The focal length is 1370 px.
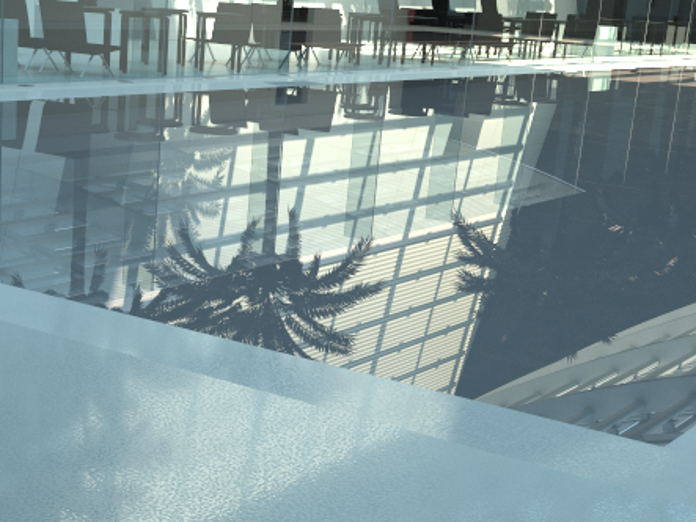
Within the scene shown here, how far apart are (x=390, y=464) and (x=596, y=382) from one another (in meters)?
1.46

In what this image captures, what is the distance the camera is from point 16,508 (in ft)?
10.9

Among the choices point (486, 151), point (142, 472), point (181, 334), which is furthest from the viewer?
point (486, 151)

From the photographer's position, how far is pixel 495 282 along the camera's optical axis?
22.2 feet

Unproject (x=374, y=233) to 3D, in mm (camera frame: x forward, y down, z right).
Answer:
(7837, -148, 143)

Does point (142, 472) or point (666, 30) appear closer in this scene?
point (142, 472)

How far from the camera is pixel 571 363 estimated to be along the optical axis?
5364 mm

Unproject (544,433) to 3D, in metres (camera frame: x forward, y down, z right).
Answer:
(4.44, 0.55, 0.62)

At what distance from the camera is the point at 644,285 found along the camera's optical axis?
6991mm

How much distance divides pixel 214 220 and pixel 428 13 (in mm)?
15721

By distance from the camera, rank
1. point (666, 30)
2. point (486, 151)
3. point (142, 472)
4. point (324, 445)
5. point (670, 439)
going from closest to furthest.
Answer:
point (142, 472), point (324, 445), point (670, 439), point (486, 151), point (666, 30)

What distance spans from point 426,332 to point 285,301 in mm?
695

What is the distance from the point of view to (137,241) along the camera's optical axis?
7061 millimetres

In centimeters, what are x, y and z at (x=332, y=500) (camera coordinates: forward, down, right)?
(358, 63, -4)

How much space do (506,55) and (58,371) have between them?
22011 mm

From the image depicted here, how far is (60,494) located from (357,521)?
2.51 ft

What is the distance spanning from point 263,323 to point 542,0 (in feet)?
72.4

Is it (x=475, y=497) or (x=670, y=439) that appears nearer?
(x=475, y=497)

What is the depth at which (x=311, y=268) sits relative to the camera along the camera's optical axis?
675 centimetres

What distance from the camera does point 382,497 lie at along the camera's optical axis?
3640 millimetres

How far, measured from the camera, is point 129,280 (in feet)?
20.2

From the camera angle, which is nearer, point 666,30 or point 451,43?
point 451,43

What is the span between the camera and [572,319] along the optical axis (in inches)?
241
